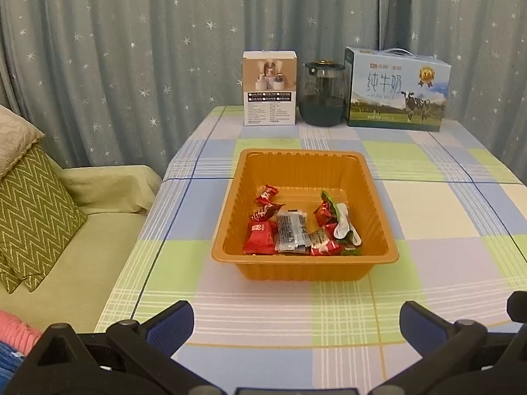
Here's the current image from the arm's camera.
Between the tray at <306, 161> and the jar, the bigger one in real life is the tray.
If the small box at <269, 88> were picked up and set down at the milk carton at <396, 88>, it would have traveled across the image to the right.
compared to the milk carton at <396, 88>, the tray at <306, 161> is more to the left in this shot.
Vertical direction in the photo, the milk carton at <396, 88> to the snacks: down.
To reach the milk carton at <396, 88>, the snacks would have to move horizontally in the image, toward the right.
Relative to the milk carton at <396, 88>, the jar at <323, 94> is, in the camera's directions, 19 cm left, 3 cm down and 1 cm forward.
